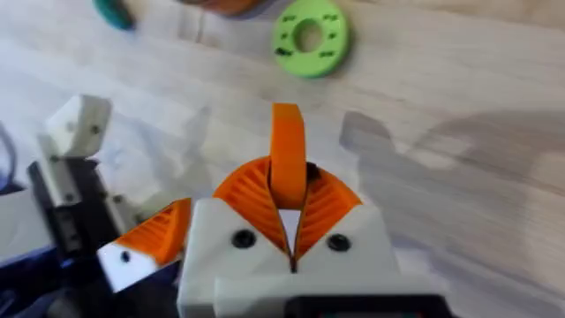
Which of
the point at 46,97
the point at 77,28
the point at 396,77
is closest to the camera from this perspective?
the point at 396,77

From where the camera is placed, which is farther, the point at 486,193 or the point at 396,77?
the point at 396,77

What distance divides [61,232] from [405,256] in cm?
33.2

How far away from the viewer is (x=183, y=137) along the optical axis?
462 mm

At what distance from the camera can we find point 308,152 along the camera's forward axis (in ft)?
1.26

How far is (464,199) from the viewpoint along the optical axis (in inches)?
12.52

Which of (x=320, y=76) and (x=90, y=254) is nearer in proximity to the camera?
(x=90, y=254)

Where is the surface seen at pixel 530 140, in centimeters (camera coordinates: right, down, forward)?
(22.2, -1.2, 29.4)

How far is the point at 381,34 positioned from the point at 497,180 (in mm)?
186

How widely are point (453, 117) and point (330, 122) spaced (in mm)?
126

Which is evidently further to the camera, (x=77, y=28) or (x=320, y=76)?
(x=77, y=28)

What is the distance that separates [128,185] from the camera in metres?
0.52

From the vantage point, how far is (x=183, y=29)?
0.45 metres

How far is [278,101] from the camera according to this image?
39.6 centimetres

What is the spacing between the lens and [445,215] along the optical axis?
326 mm

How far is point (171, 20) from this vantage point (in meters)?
0.46

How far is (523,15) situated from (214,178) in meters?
0.38

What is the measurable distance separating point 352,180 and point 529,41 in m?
0.21

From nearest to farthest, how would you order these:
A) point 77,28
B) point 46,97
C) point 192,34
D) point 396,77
point 396,77, point 192,34, point 77,28, point 46,97

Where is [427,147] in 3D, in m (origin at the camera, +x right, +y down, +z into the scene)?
(0.144, -0.007, 0.330)

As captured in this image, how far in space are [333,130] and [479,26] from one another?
0.568 feet

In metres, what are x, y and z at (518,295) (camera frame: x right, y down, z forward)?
(0.218, 0.133, 0.302)

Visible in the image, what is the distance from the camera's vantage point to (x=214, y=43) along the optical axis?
0.43 metres
